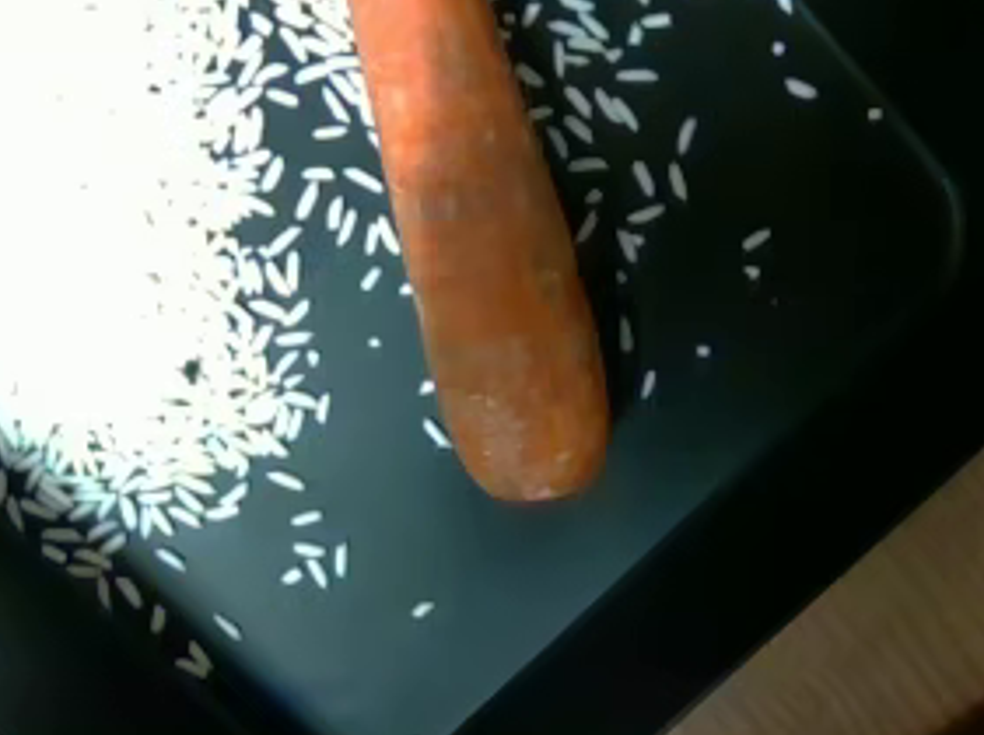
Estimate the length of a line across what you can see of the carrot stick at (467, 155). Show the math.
True span ≈ 2.5 cm
Edge pixels: (386, 176), (535, 139)
Apparent span = √((535 - 386)² + (176 - 139)²) = 154 px
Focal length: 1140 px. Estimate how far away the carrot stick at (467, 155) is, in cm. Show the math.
Depth = focal length × true span / apparent span = 1140 × 2.5 / 154 = 18.5 cm
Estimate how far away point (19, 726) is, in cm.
17.9
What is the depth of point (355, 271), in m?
0.201
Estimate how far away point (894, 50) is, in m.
0.190
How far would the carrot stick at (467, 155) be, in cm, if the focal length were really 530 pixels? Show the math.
Depth = focal length × true span / apparent span = 530 × 2.5 / 154 = 8.6 cm
